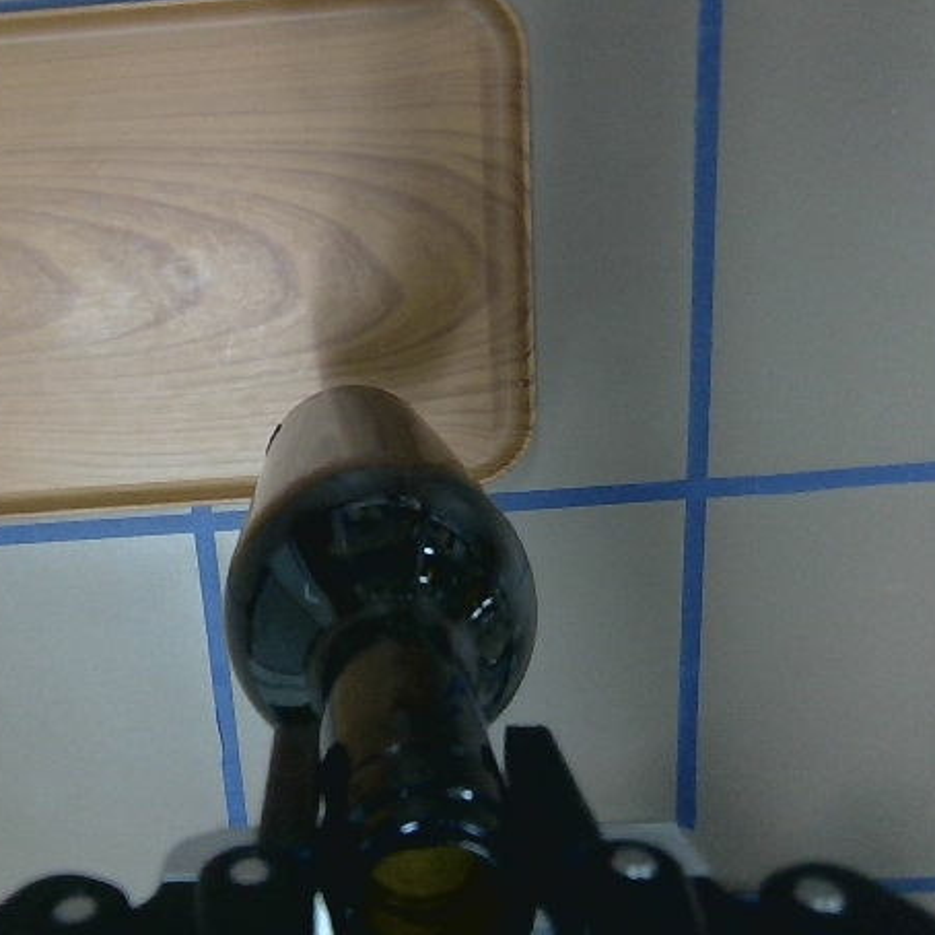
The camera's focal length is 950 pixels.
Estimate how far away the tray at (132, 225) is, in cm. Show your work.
True size: about 22.1 cm
Edges: (158, 3), (198, 500)
Size in pixels = sqrt((198 - 158)^2 + (500 - 3)^2) = 499 px
Depth = focal length * true size / size in pixels = 950 * 22.1 / 499 = 42.1 cm
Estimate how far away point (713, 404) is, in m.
0.448
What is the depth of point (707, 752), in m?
0.502
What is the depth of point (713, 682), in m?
0.490
